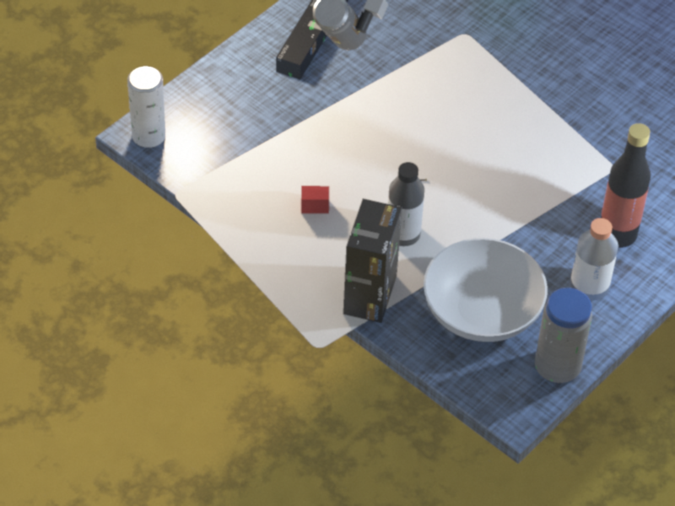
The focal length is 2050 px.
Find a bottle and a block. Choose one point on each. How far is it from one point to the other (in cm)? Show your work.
Bottle: pixel (628, 187), depth ≈ 299.0 cm
Block: pixel (315, 199), depth ≈ 309.8 cm
Difference in the image plane ≈ 45.8 cm
Depth difference = 309.8 - 299.0 = 10.8 cm
Distance = sqrt(difference in the image plane^2 + depth difference^2) = sqrt(45.8^2 + 10.8^2) = 47.1 cm
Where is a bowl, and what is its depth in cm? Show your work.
Pixel: (485, 289)
Edge pixels: (424, 289), (547, 289)
Span in pixels = 547 - 424 = 123 px
Physical span ≈ 17.8 cm
Depth = focal length * physical span / span in pixels = 2050 * 17.8 / 123 = 296.7 cm
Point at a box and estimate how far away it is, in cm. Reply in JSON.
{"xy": [371, 260], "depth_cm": 288.9}
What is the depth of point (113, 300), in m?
4.124
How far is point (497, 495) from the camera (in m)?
3.862
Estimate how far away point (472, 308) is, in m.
3.015
